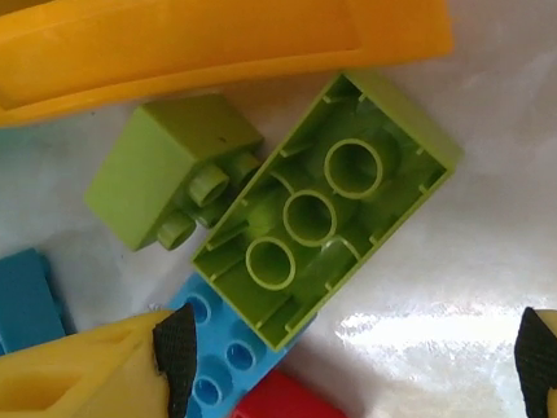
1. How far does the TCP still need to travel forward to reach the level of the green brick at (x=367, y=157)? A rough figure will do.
3 cm
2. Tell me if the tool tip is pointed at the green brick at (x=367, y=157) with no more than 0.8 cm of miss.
No
